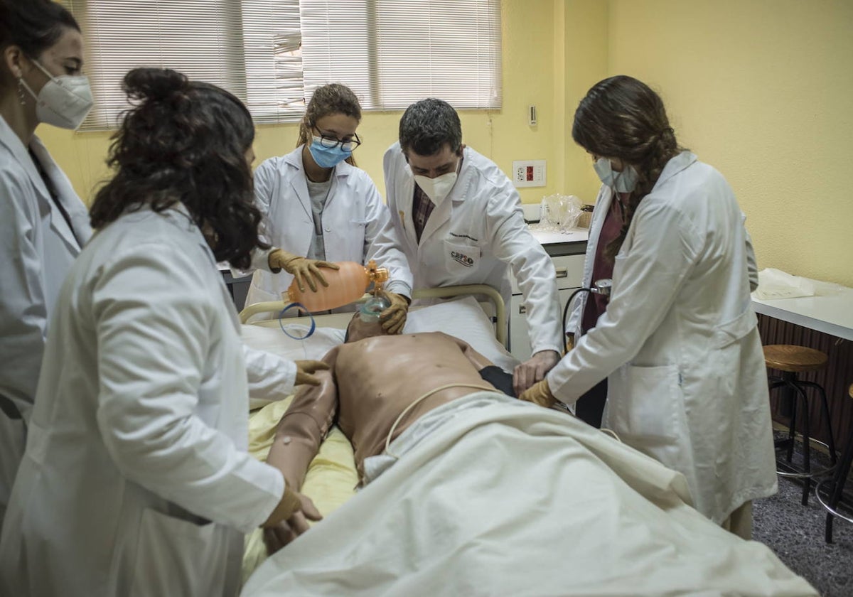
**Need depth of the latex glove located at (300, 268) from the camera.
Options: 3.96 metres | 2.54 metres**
2.54 metres

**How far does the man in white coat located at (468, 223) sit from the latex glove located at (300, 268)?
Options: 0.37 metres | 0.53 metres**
0.53 metres

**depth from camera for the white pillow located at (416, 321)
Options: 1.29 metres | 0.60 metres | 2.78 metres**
2.78 metres

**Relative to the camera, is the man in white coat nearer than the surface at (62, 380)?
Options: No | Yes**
No

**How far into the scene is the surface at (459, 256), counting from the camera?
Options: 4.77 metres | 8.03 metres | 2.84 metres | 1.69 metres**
2.84 metres

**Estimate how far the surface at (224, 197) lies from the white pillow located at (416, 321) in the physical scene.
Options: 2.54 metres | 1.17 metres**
1.17 metres

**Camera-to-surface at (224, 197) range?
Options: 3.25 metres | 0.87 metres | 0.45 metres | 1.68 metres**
1.68 metres

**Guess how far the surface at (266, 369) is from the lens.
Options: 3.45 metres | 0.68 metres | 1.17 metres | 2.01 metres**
2.01 metres

